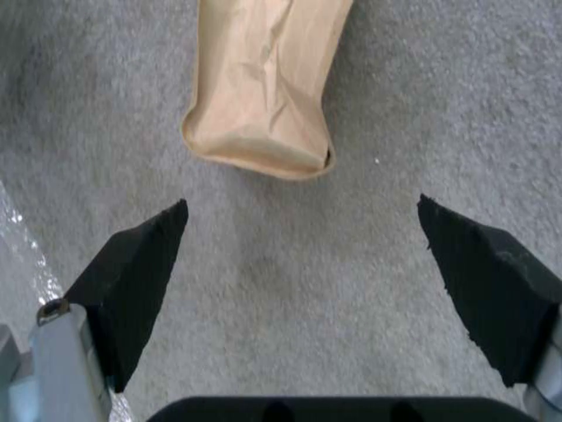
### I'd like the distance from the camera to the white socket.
Not visible.

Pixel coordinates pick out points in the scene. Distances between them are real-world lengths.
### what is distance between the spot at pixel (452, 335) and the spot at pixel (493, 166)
Around 9.9 cm.

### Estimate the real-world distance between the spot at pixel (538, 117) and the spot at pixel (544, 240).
Around 6.2 cm.

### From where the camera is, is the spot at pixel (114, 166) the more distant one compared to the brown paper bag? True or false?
True.

